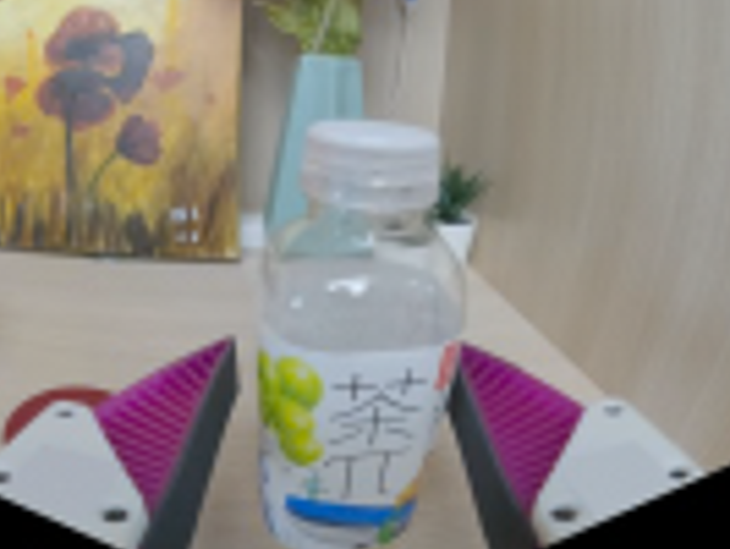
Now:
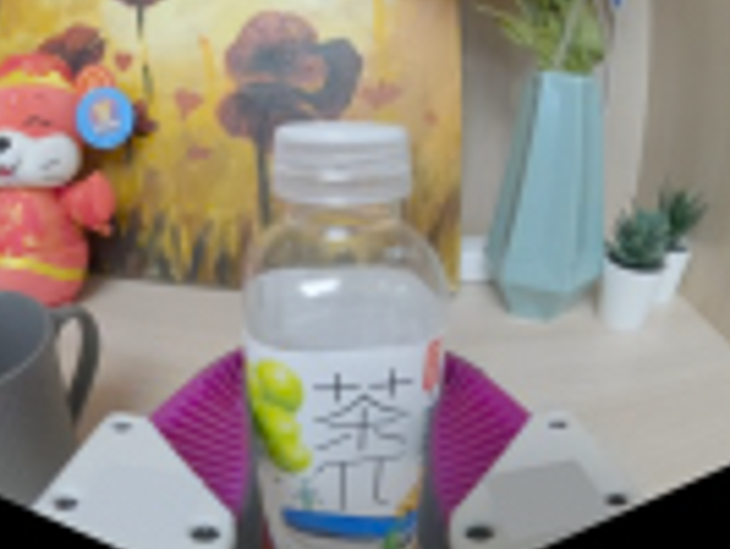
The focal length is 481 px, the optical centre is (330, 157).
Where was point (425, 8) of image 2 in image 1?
[213, 3]
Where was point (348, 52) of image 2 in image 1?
[143, 42]
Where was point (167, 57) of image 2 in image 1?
[2, 47]
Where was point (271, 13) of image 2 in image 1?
[84, 9]
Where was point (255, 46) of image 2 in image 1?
[69, 37]
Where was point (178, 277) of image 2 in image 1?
[3, 241]
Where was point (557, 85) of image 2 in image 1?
[314, 66]
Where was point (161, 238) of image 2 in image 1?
out of view
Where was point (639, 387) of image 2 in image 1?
hidden
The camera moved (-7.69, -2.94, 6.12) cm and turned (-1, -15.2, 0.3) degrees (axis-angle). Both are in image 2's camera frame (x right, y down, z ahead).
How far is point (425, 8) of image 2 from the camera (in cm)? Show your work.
Match in image 1: (213, 3)
Lens distortion: too large to triangulate
Estimated depth ≈ 39.5 cm
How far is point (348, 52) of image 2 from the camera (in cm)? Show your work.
Match in image 1: (143, 42)
Lens distortion: too large to triangulate
Estimated depth ≈ 40.1 cm
